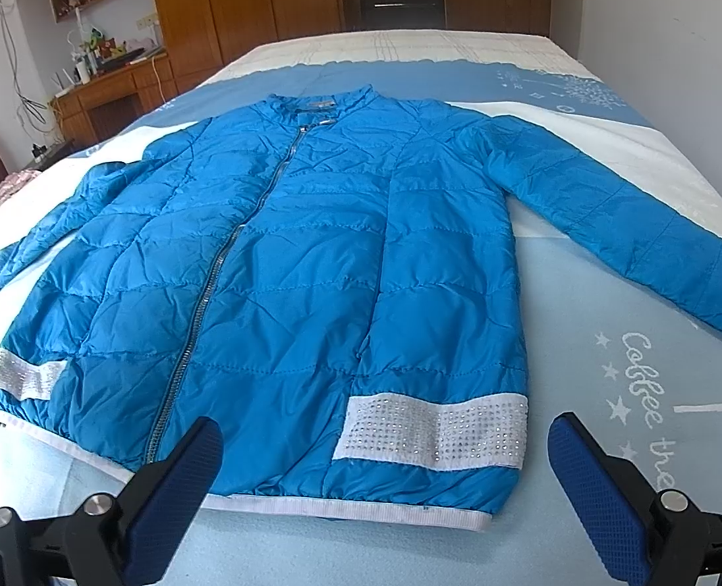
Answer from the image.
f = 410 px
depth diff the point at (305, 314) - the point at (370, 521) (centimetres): 7.6
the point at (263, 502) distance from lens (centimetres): 19.3
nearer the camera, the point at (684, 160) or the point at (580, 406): point at (580, 406)
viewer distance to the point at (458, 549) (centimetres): 17.3
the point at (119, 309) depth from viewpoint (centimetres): 29.4
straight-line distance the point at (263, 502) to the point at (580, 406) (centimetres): 19.3
